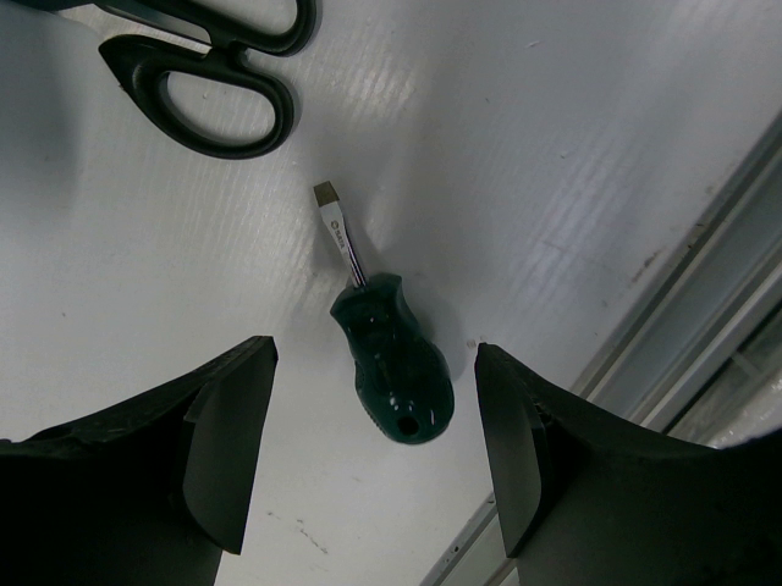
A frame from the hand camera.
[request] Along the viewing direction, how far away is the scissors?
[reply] 0.146 m
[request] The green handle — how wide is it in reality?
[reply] 0.029 m
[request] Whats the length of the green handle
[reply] 0.059 m
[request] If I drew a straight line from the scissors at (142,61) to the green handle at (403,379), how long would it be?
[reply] 0.129 m
